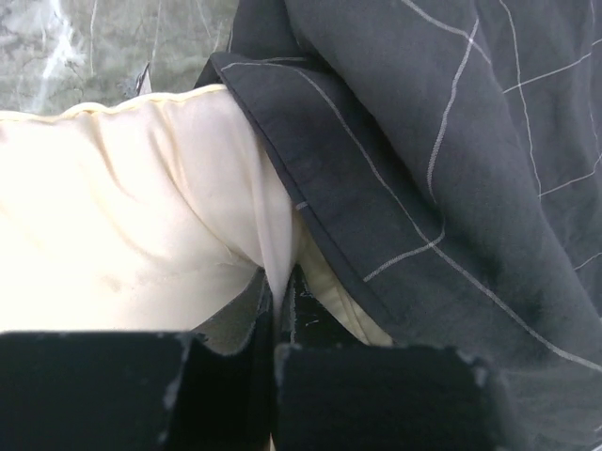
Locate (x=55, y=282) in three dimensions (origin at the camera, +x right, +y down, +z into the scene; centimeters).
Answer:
(-10.6, 2.4, 15.9)

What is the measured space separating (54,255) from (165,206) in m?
0.053

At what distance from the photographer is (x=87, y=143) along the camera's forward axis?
15.7 centimetres

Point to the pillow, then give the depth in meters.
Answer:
[123,207], 0.157 meters

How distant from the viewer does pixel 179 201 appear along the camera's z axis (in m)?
0.159

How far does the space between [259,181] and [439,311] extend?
0.091 m

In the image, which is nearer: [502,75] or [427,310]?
[427,310]

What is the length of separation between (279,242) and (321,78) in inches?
2.86

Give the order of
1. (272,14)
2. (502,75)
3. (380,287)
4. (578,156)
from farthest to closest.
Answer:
(578,156)
(502,75)
(272,14)
(380,287)

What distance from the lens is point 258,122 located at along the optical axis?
148 millimetres

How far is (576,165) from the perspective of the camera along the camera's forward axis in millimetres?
329

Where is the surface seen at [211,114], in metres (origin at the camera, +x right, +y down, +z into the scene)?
(-0.038, -0.049, 0.156)

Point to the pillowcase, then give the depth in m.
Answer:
(451, 188), 0.147 m

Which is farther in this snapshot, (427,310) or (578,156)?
(578,156)

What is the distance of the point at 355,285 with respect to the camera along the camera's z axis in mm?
145

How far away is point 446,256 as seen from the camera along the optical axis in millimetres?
152

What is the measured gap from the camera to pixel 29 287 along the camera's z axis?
157mm

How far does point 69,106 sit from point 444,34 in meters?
0.175

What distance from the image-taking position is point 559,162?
1.074 ft
